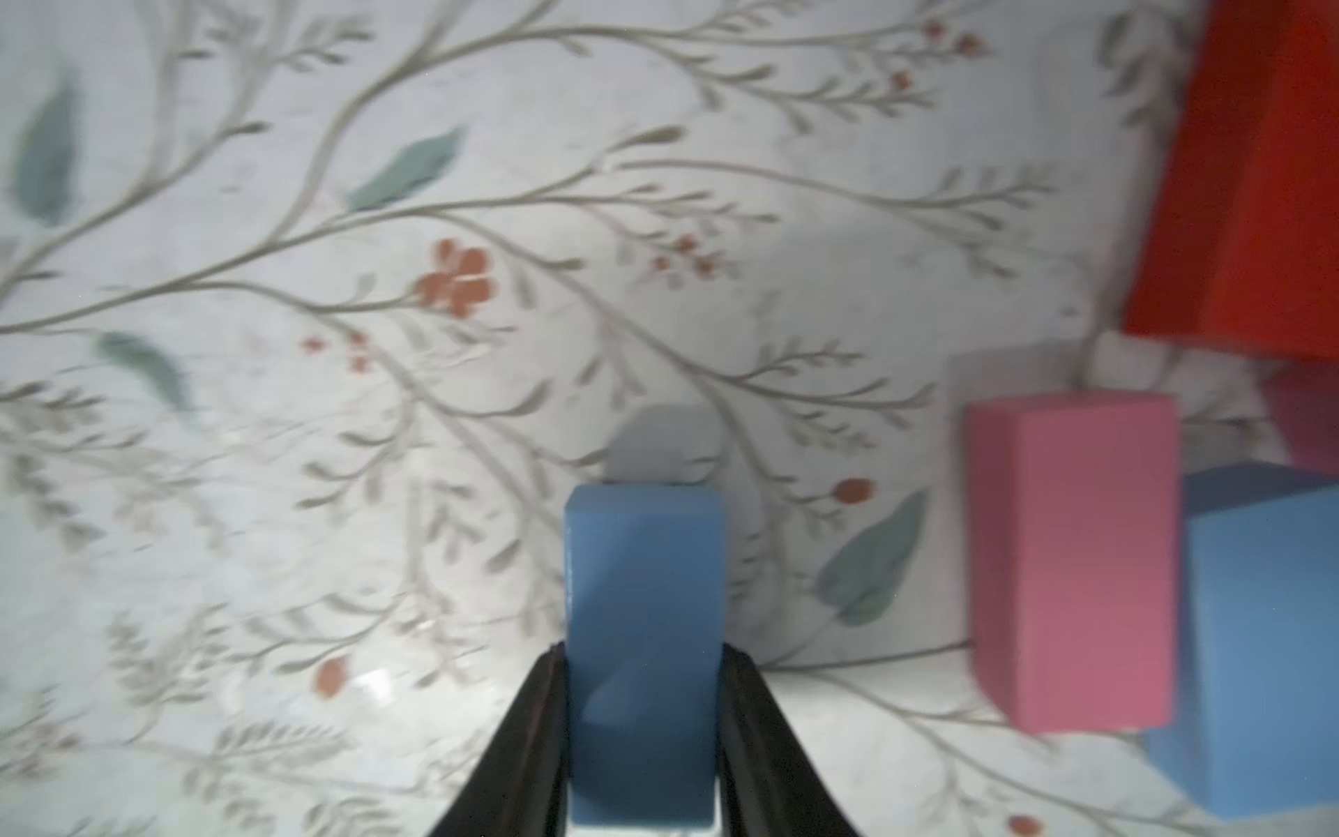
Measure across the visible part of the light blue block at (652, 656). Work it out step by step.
True span ≈ 2.8 cm
Edges: (567, 656), (720, 656)
Apparent span = 720 − 567 = 153 px
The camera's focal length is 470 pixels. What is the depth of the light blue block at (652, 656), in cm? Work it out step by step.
Distance from the camera = focal length × true span / apparent span = 470 × 2.8 / 153 = 8.6 cm
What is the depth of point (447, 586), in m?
0.109
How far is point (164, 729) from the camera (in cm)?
11.7
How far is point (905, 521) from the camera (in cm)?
10.2
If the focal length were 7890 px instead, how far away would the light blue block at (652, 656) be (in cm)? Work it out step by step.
Distance from the camera = focal length × true span / apparent span = 7890 × 2.8 / 153 = 144.4 cm
